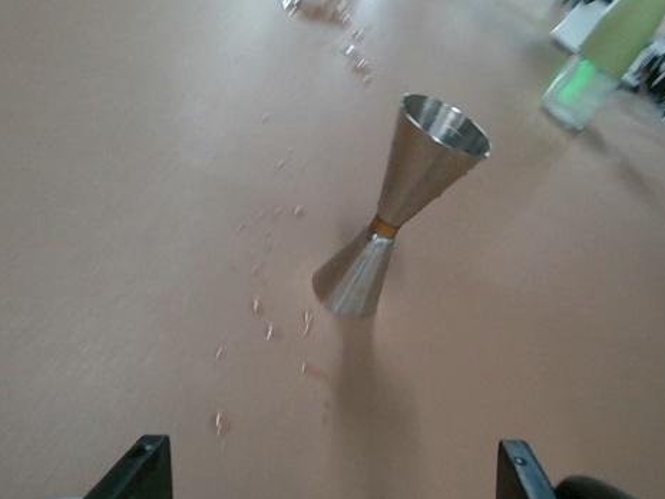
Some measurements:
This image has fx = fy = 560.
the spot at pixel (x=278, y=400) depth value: 25 centimetres.
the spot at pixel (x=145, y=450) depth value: 14 centimetres.
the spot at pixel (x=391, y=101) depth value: 56 centimetres.
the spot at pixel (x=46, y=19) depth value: 40 centimetres.
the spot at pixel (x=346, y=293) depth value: 32 centimetres.
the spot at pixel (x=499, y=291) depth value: 39 centimetres.
